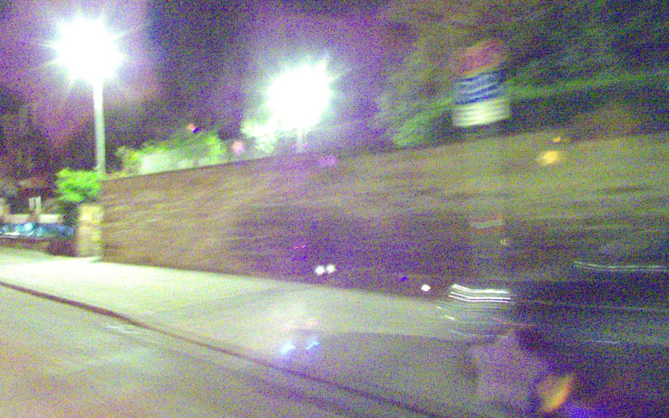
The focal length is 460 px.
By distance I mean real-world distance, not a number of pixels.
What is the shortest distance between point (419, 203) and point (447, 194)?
0.49 meters

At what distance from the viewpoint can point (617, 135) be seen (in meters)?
6.47

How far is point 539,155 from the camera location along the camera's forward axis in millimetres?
6910

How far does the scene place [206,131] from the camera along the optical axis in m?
18.0

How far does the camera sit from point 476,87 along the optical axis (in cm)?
699

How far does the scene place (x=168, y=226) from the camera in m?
11.0

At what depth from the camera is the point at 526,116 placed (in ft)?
27.6

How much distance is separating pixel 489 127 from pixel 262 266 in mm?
5159

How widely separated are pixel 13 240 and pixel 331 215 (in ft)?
51.7

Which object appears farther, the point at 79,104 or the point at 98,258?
the point at 79,104

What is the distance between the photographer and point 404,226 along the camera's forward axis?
25.8 feet

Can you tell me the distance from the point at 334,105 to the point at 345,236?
14014 mm

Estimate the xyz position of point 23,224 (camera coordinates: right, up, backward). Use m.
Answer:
(-12.36, -0.63, -17.11)

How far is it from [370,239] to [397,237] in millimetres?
495

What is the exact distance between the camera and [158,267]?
420 inches

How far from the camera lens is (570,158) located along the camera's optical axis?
673 centimetres

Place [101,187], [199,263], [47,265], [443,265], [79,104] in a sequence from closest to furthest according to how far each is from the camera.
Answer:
[443,265], [199,263], [47,265], [101,187], [79,104]

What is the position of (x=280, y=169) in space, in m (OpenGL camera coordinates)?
(-1.13, 0.80, -9.41)

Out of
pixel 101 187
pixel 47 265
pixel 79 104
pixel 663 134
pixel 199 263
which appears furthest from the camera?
pixel 79 104

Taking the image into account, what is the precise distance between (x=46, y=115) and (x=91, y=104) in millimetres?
3488

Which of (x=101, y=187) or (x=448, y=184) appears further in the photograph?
(x=101, y=187)

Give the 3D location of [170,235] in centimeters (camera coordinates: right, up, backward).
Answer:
(-405, -65, -1097)

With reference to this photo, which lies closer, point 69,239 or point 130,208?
point 130,208
